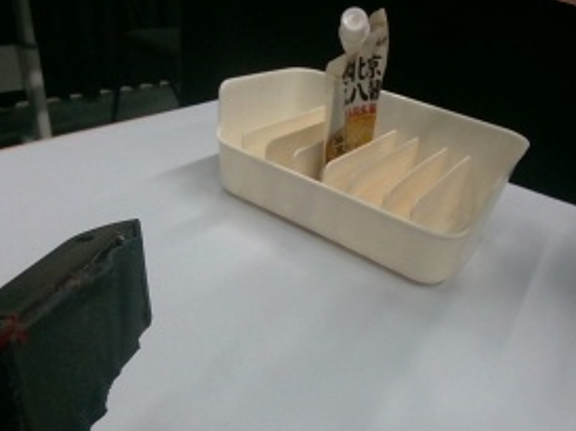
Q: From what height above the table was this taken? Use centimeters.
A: 20cm
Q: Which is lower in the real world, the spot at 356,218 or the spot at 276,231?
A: The spot at 276,231
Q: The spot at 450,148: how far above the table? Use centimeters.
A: 6cm
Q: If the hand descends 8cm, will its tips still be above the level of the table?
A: Yes
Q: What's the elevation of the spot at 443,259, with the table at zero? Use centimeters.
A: 3cm
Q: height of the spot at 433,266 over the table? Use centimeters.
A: 2cm
